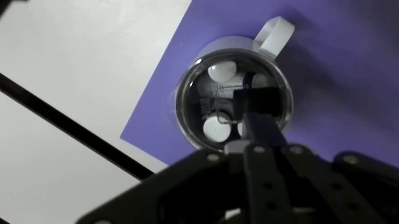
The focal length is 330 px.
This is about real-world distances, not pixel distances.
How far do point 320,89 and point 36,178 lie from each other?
1.100 feet

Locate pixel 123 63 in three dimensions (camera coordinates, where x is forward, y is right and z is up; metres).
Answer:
(0.340, -0.079, 0.050)

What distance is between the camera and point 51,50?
1.129 feet

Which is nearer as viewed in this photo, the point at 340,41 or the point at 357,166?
the point at 357,166

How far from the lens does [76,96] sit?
1.172ft

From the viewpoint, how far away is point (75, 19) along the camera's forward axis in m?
0.332

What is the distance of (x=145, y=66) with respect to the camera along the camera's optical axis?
33.8 cm

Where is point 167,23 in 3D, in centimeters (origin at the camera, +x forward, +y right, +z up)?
(32.2, -3.1, 8.7)

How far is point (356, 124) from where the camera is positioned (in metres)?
0.333

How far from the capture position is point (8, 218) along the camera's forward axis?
16.50 inches

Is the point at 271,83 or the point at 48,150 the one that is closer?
the point at 271,83

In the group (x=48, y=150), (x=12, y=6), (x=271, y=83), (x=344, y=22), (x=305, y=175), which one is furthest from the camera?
(x=48, y=150)

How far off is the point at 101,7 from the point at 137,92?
92mm

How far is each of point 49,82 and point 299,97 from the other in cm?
26.2

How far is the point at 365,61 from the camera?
313mm

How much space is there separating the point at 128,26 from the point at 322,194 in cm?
27.7

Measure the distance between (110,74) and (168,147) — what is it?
9.9cm

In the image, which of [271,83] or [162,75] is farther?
[162,75]

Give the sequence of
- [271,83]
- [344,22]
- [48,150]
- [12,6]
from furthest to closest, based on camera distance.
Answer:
[48,150], [12,6], [344,22], [271,83]

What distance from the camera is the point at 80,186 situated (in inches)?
15.47

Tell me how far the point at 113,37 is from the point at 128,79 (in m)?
0.046

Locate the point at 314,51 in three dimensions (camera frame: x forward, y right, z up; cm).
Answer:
(31.5, 11.0, 5.8)

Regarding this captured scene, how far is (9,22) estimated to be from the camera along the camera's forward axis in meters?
0.340
